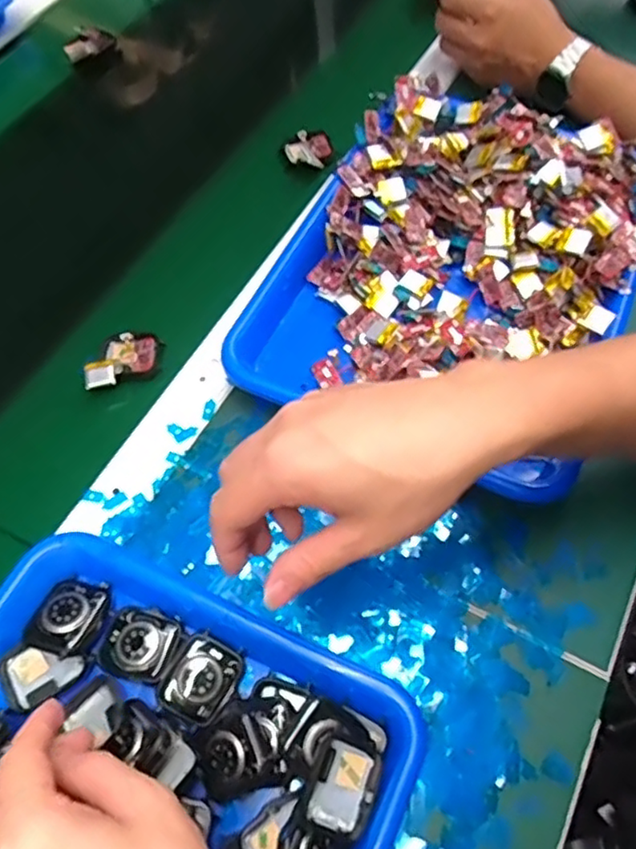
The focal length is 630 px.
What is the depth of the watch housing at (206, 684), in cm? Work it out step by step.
Edge pixels: (224, 645), (179, 716)
True size ≈ 4.7 cm
Size in the image = √((224 - 179)² + (716 - 645)²) = 84 px
Depth = focal length × true size / size in the image = 630 × 4.7 / 84 = 35.2 cm
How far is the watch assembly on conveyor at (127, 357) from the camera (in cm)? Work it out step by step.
Edge pixels: (82, 369), (161, 348)
True size ≈ 6.0 cm
Size in the image = √((161 - 82)² + (369 - 348)²) = 82 px
Depth = focal length × true size / size in the image = 630 × 6.0 / 82 = 46.1 cm
